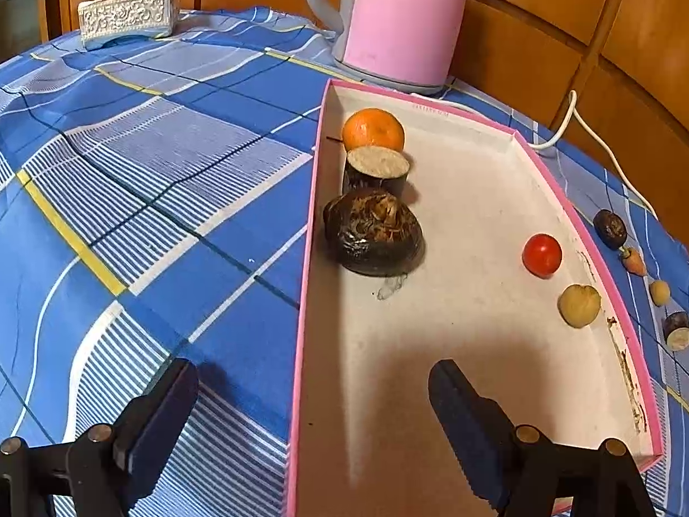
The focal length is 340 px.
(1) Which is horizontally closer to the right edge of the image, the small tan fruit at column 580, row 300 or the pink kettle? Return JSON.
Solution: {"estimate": "the small tan fruit"}
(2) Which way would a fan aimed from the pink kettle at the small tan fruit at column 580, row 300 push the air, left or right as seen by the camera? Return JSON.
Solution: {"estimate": "right"}
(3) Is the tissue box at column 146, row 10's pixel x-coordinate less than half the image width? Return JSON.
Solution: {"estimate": "yes"}
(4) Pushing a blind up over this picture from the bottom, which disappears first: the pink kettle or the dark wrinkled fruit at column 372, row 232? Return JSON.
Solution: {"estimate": "the dark wrinkled fruit"}
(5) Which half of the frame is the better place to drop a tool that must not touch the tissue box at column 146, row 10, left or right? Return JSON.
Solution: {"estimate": "right"}
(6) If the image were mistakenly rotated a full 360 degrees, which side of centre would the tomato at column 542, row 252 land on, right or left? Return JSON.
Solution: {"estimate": "right"}
